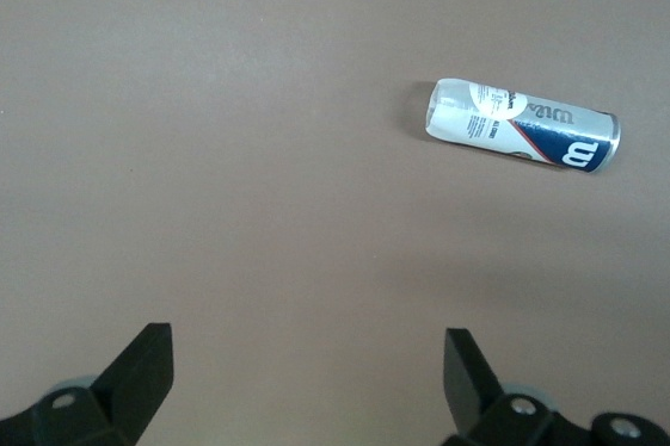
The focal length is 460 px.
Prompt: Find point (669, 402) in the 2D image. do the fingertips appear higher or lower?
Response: higher

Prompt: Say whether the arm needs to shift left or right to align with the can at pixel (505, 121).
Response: right

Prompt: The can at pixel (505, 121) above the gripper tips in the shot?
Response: yes

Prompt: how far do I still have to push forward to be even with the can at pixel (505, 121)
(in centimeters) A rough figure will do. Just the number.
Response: 38

